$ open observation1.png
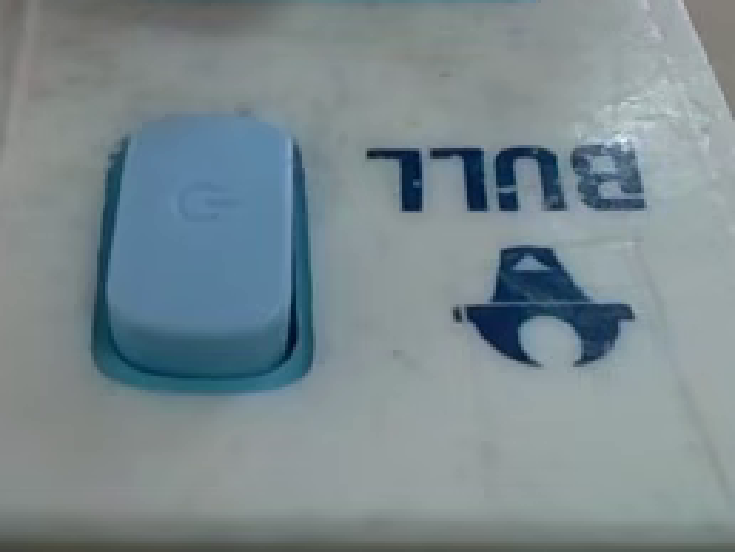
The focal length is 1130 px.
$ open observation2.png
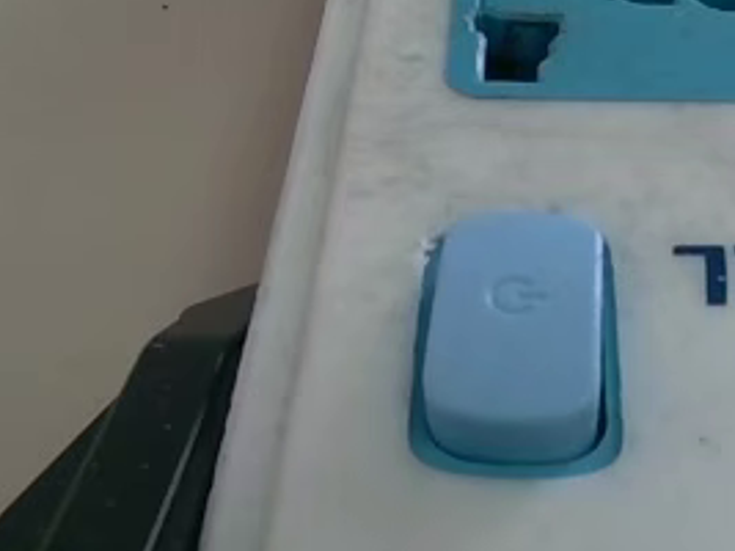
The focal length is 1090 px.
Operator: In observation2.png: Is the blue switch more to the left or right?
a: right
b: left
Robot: a
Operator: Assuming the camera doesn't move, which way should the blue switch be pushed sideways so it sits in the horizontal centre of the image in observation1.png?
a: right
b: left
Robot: a
